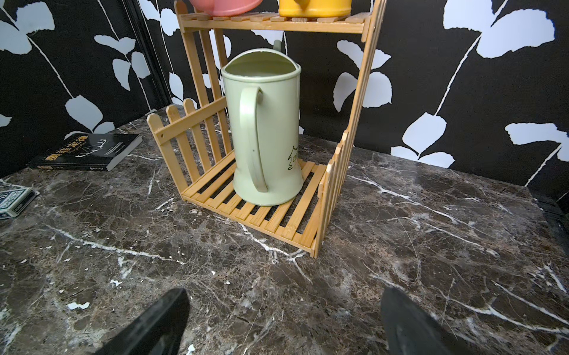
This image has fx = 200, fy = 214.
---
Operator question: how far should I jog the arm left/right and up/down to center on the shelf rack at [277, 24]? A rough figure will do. Move 8 mm to the left and 142 mm up to align with the shelf rack at [277, 24].
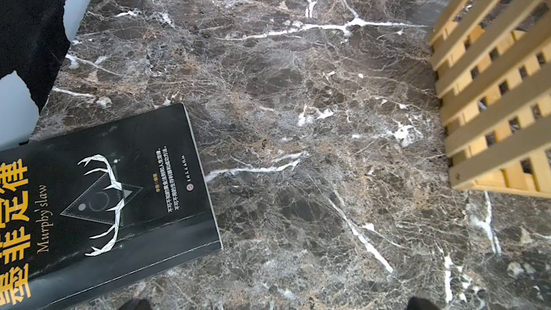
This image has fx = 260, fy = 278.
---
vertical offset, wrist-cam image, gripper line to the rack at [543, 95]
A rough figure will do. The rack at [543, 95] is 39 mm up.
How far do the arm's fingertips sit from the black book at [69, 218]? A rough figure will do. It's 227 mm.
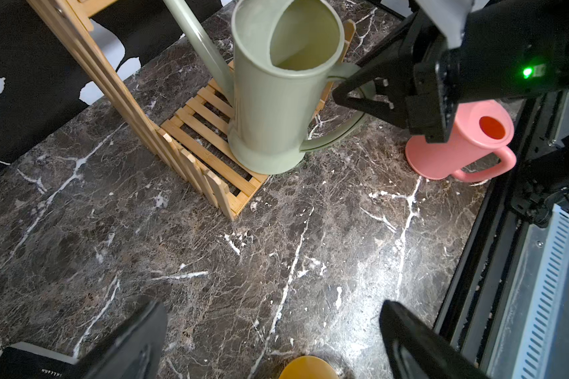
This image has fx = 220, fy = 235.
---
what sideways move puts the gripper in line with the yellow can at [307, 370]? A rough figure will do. Maybe 44 mm to the right.
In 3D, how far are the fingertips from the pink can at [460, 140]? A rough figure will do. 391 mm away.
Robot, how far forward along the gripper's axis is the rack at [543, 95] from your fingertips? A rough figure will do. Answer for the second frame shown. Approx. 134 mm.
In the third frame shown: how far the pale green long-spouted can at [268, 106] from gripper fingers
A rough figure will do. Around 196 mm to the pale green long-spouted can at [268, 106].
